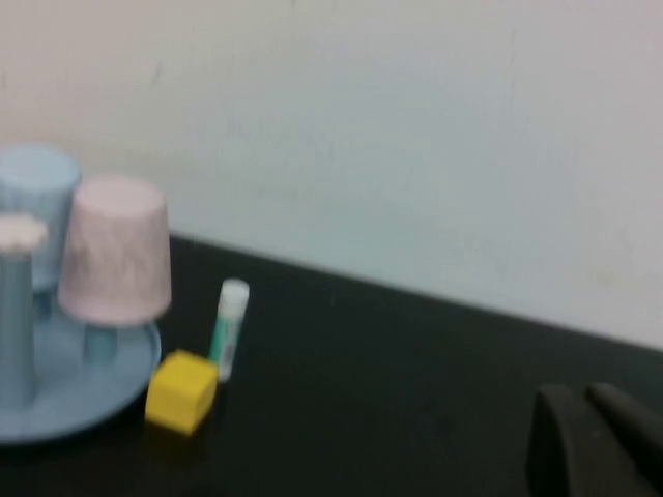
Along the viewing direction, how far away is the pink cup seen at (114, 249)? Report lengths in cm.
35.5 cm.
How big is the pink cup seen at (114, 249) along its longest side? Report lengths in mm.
92 mm.
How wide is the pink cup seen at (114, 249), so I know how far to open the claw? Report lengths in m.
0.060 m.
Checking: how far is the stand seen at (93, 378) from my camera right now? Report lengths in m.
0.394 m.
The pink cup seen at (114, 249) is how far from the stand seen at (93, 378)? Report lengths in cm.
9.3 cm.
